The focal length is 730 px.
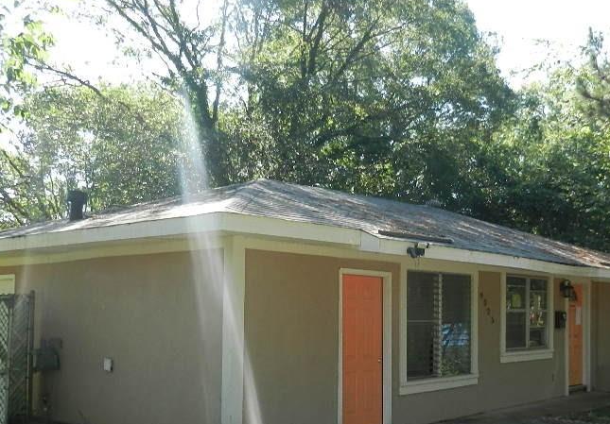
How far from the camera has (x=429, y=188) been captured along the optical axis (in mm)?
22838

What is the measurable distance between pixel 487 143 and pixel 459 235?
14394 millimetres

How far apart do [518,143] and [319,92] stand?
396 inches

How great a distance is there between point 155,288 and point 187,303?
26.6 inches

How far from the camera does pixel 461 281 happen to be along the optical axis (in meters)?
10.7

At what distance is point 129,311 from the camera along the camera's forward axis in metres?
9.11

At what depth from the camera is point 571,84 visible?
2196 cm

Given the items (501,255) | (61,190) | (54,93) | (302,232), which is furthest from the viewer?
(61,190)

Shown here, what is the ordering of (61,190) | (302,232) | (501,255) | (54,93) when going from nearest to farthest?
(302,232), (501,255), (54,93), (61,190)

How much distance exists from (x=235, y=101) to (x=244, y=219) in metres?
18.2

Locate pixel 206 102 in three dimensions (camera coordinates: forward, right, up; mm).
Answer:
(23636, -3093, 3456)

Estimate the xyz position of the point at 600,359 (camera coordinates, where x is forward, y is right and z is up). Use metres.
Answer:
(14.36, 5.95, -2.97)

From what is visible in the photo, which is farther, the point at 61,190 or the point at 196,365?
the point at 61,190

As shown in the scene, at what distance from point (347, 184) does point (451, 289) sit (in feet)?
40.3

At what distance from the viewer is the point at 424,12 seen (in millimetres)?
23170

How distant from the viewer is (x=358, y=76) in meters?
23.9

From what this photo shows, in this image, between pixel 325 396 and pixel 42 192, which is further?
pixel 42 192

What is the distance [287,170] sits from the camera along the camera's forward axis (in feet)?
69.4

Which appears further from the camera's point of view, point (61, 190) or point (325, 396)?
point (61, 190)

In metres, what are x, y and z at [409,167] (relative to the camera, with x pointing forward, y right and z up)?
(23.07, 3.28, 1.40)

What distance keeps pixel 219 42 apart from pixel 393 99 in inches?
241

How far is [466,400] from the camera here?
1062 centimetres

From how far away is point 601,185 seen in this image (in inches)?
737
